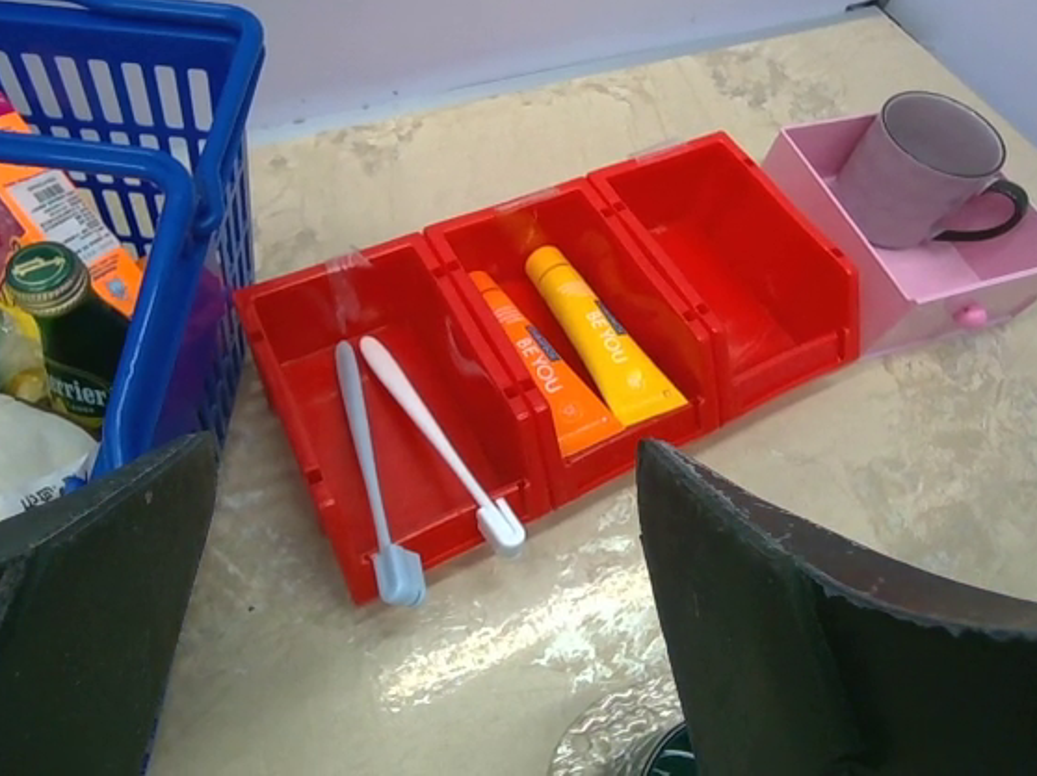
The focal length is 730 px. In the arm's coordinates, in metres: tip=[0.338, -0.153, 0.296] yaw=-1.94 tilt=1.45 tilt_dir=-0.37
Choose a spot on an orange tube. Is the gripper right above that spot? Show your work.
Orange tube: at (582, 418)
Going straight down, the gripper lands at: (415, 687)
Offset right in the picture ≈ 0.092 m
Offset up in the picture ≈ 0.136 m
Picture right, in the arm's axes = (cos(yaw), sin(yaw)) = (cos(-1.94), sin(-1.94)) = (-0.361, -0.933)
Picture up, in the arm's axes = (-sin(yaw), cos(yaw)) = (0.933, -0.361)
Move = offset right · picture right + offset up · picture up = 0.092 · (-0.361, -0.933) + 0.136 · (0.933, -0.361) = (0.094, -0.135) m
New position = tip + move = (0.338, -0.153) + (0.094, -0.135) = (0.432, -0.288) m
Length of the move = √(0.094² + (-0.135)²) = 0.165 m
Lined up (within 0.02 m)? 0.165 ≥ 0.02, so no
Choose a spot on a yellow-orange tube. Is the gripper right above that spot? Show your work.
Yellow-orange tube: at (640, 394)
Going straight down, the gripper lands at: (415, 687)
Offset right in the picture ≈ 0.129 m
Offset up in the picture ≈ 0.154 m
Picture right, in the arm's axes = (cos(yaw), sin(yaw)) = (cos(-1.94), sin(-1.94)) = (-0.361, -0.933)
Picture up, in the arm's axes = (-sin(yaw), cos(yaw)) = (0.933, -0.361)
Move = offset right · picture right + offset up · picture up = 0.129 · (-0.361, -0.933) + 0.154 · (0.933, -0.361) = (0.097, -0.176) m
New position = tip + move = (0.338, -0.153) + (0.097, -0.176) = (0.435, -0.329) m
Length of the move = √(0.097² + (-0.176)²) = 0.201 m
Lined up (within 0.02 m)? 0.201 ≥ 0.02, so no
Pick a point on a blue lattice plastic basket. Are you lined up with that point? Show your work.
Blue lattice plastic basket: at (131, 88)
Going straight down, the gripper lands at: (415, 687)
Offset right in the picture ≈ -0.156 m
Offset up in the picture ≈ 0.255 m
Picture right, in the arm's axes = (cos(yaw), sin(yaw)) = (cos(-1.94), sin(-1.94)) = (-0.361, -0.933)
Picture up, in the arm's axes = (-sin(yaw), cos(yaw)) = (0.933, -0.361)
Move = offset right · picture right + offset up · picture up = -0.156 · (-0.361, -0.933) + 0.255 · (0.933, -0.361) = (0.294, 0.053) m
New position = tip + move = (0.338, -0.153) + (0.294, 0.053) = (0.632, -0.100) m
Length of the move = √(0.294² + 0.053²) = 0.299 m
Lined up (within 0.02 m)? 0.299 ≥ 0.02, so no
